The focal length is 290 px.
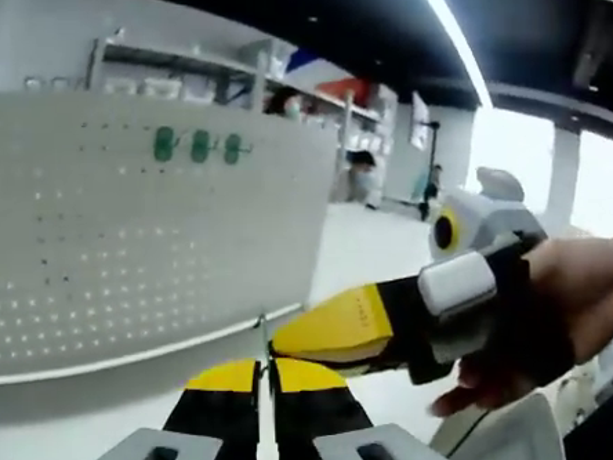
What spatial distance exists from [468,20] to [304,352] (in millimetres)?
3702

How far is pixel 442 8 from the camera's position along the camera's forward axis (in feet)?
6.255

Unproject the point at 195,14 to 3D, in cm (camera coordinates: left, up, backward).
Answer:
(107.1, 227.1, -231.1)

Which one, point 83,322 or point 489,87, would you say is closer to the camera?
point 83,322

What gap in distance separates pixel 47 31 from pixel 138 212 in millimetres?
2761

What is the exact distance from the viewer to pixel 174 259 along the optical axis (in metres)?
0.370

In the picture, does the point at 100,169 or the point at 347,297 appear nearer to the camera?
the point at 347,297

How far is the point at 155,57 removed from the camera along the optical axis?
6.241 ft

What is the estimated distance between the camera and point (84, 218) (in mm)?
263

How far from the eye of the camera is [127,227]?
30.7 cm

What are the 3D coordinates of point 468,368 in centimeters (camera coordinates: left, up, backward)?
(-8.3, -6.8, -11.9)

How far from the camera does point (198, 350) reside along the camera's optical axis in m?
0.426

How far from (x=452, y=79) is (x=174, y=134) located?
515.2 cm

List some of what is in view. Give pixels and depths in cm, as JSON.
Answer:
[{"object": "white pegboard", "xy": [90, 228], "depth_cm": 27.0}, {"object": "white table", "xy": [366, 247], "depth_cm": 114.7}]

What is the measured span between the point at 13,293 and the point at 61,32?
276.7 centimetres

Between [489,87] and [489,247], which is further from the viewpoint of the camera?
[489,87]

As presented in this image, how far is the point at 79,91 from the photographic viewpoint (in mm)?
215

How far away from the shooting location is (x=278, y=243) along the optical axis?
518mm
